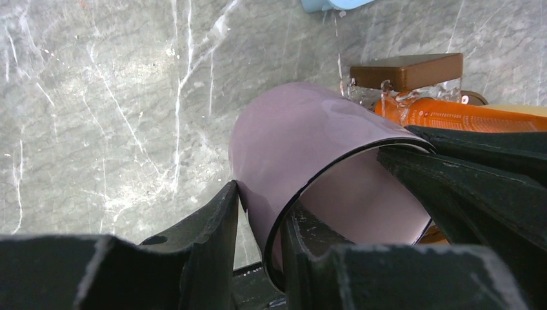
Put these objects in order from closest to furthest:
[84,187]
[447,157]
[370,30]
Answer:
[447,157]
[84,187]
[370,30]

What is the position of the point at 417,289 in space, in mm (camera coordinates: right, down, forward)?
(16, 15, 31)

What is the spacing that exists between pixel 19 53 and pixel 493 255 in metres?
0.31

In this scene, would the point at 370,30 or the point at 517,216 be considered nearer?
the point at 517,216

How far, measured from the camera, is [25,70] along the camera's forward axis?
0.22 meters

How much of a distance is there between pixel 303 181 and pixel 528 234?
2.40 inches

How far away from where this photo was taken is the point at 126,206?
27.8 centimetres

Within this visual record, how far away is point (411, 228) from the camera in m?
0.14

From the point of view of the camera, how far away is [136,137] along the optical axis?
0.856ft

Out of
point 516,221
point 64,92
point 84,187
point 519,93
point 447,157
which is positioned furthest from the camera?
point 519,93

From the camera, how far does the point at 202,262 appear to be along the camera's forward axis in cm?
6.4

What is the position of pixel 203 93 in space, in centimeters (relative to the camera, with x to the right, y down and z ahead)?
(-6.6, -6.0, 26.4)

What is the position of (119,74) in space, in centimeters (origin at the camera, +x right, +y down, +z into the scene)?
(-13.4, -7.2, 24.2)

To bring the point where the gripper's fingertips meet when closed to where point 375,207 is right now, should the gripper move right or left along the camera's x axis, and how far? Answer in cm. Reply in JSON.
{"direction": "right", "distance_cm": 6.2}

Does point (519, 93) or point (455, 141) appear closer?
point (455, 141)

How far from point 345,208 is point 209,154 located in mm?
168

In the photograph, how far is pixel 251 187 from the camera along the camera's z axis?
119 mm

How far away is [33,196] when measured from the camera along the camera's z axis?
0.831 feet

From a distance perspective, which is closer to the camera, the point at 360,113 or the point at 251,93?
the point at 360,113

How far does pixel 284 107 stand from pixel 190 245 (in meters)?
0.09

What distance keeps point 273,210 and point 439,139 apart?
0.233 feet

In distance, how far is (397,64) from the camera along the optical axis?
21.8 centimetres

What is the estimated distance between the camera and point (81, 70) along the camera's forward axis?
23.4 centimetres

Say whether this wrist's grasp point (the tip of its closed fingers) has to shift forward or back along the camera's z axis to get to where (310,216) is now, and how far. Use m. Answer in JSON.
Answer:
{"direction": "back", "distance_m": 0.052}

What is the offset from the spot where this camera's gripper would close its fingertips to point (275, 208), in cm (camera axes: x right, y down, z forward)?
(0.7, 0.1, -5.0)

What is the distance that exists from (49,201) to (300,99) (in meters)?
0.26

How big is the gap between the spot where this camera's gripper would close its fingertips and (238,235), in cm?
19.0
